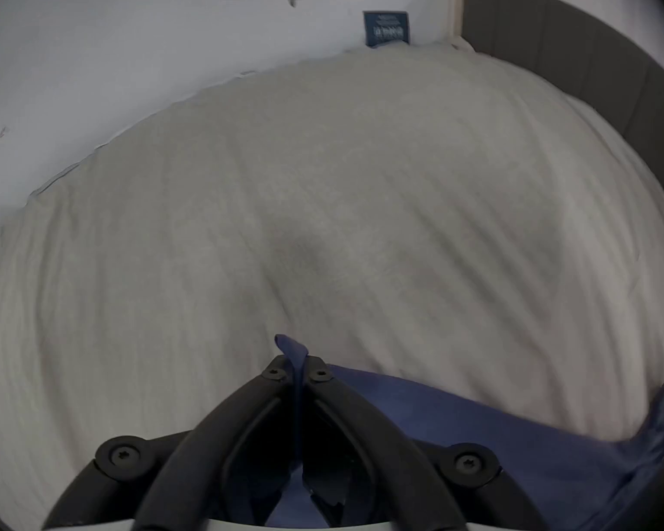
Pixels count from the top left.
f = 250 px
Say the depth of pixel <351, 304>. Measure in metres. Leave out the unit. 0.17
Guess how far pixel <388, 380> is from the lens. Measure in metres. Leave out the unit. 0.14
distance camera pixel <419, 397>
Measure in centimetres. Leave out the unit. 14
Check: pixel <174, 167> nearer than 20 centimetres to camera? No
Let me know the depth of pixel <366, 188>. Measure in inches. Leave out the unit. 9
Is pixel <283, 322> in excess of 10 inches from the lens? No
